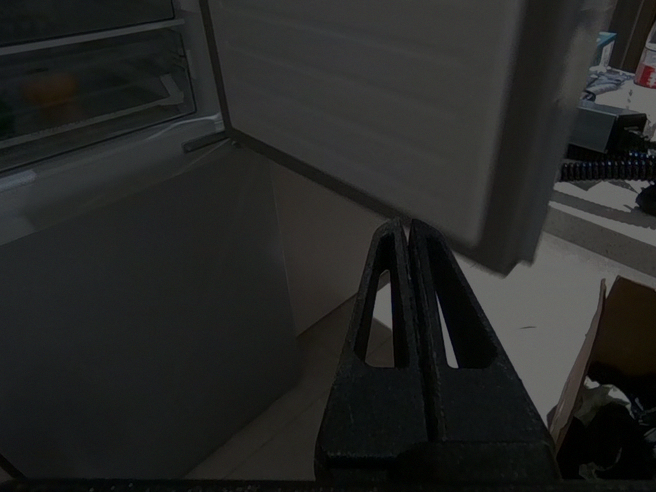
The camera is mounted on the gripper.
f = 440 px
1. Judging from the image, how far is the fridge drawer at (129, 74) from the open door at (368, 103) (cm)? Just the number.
40.9
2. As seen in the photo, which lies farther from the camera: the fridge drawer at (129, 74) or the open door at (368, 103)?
fridge drawer
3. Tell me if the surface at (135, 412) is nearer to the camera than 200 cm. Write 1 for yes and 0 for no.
1
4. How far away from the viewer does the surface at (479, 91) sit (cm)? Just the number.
38.7
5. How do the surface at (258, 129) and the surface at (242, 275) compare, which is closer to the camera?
surface at (258, 129)
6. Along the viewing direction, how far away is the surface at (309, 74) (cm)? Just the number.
54.6
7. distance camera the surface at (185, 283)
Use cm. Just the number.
79.9
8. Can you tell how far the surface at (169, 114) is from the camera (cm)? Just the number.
74.8
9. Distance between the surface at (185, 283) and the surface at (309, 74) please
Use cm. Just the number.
44.0
